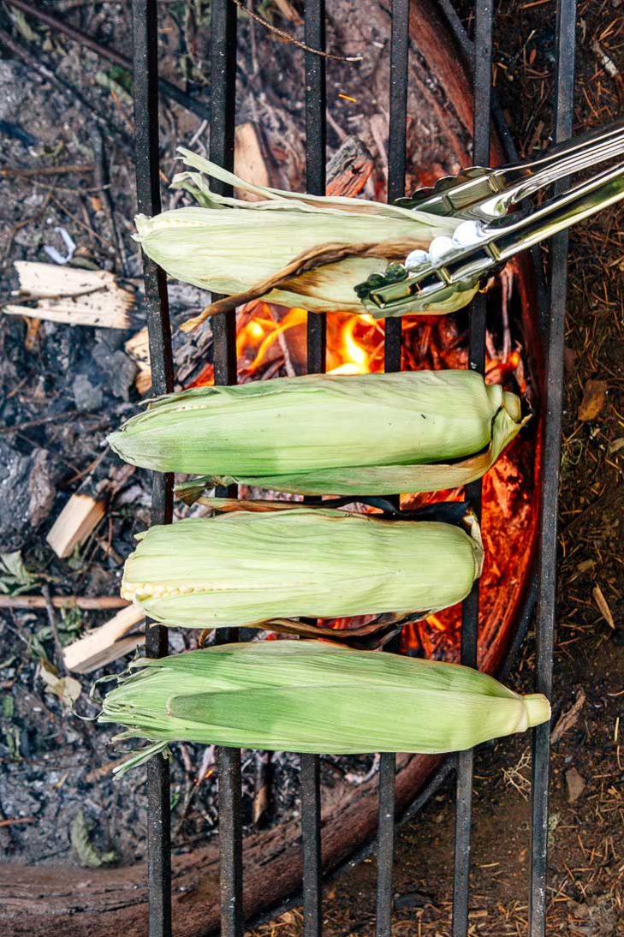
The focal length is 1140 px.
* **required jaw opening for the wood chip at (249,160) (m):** 0.021
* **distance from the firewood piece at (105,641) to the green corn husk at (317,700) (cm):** 24.7
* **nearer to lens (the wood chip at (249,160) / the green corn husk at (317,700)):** green corn husk
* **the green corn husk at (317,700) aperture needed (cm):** 6.1
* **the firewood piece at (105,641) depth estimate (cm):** 82.5
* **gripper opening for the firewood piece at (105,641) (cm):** 2.7
